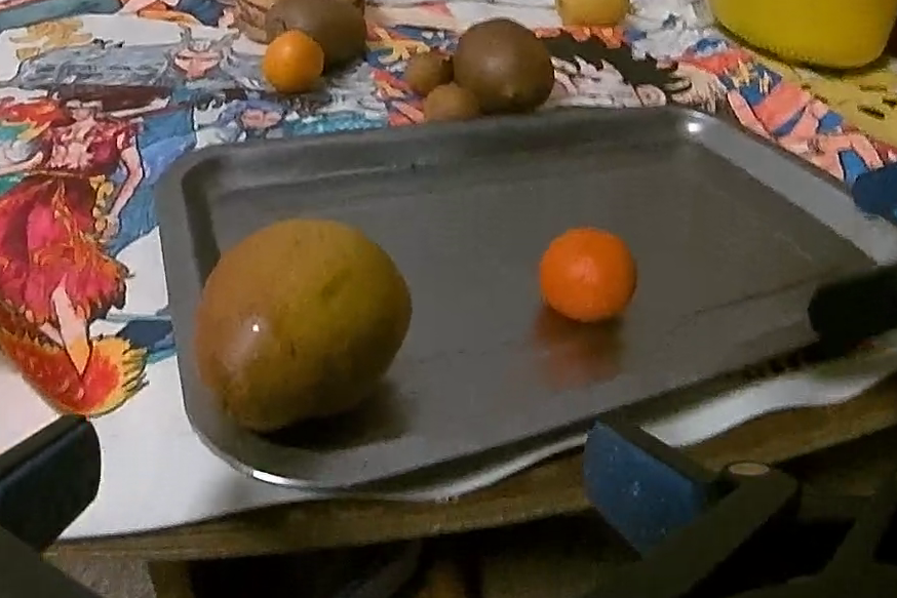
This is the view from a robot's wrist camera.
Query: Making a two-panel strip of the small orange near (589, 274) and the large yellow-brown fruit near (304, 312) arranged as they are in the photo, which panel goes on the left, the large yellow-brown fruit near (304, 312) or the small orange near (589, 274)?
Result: the large yellow-brown fruit
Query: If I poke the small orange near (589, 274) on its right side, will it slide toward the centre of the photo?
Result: yes
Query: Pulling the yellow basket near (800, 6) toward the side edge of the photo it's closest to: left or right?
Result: right
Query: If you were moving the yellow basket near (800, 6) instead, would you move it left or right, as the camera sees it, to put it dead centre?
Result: left
